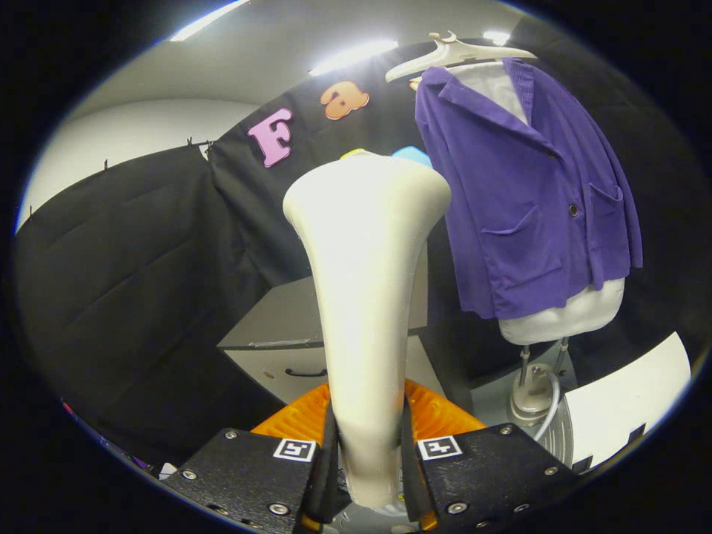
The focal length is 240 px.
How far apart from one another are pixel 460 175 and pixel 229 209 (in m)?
1.218

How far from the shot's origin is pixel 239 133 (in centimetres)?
103.0

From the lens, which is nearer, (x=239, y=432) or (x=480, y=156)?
(x=239, y=432)

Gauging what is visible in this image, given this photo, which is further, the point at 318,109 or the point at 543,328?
the point at 318,109

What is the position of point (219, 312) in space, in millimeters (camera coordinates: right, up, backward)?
(-662, -246, -1029)

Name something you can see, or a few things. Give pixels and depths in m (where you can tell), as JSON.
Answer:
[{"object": "purple corduroy jacket", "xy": [536, 208], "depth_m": 0.343}, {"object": "hose", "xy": [556, 396]}, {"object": "white padded form", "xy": [569, 315], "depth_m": 0.366}, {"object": "grey cabinet", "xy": [284, 341], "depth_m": 0.423}, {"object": "cream-white garment steamer", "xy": [366, 282]}, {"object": "white hanger", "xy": [455, 53]}]

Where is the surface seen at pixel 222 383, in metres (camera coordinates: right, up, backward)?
(-0.639, -0.619, -0.898)

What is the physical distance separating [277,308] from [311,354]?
23.0cm

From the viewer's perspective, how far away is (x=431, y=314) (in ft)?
1.131

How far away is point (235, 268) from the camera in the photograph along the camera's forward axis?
1156mm

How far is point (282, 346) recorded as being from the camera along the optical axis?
417mm

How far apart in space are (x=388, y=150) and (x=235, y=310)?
3.672 feet

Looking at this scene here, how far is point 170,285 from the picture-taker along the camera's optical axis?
0.848 m

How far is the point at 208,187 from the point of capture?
110.3 cm

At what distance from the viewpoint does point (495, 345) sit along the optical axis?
97.3cm

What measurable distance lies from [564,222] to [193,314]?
1.311 meters

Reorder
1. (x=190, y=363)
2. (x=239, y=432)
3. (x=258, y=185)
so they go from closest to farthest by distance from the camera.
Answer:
(x=239, y=432) < (x=190, y=363) < (x=258, y=185)

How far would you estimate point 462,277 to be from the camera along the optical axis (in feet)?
1.671
